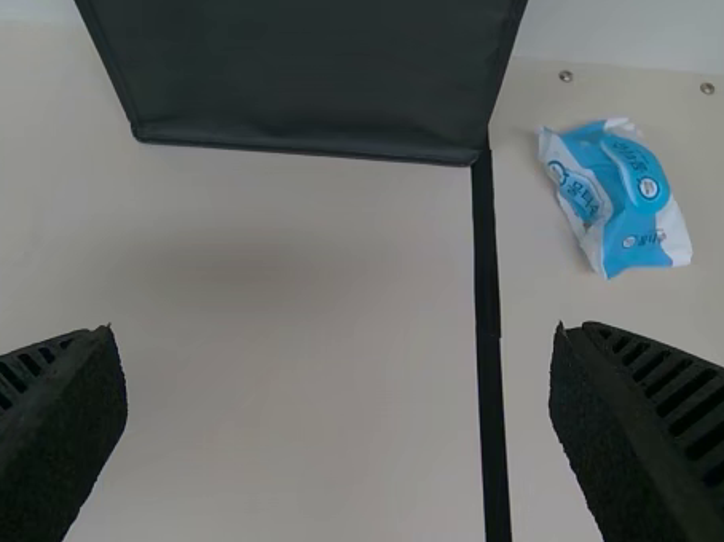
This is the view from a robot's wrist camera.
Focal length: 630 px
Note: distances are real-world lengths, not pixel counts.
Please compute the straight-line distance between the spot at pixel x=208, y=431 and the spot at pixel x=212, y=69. 26.0 cm
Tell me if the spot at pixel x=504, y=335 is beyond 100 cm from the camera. No
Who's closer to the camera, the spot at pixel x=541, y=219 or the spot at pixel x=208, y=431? The spot at pixel x=208, y=431
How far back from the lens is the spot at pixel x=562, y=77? 59.6 cm
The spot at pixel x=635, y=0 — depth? 54.4 cm
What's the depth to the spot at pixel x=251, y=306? 46.8 cm
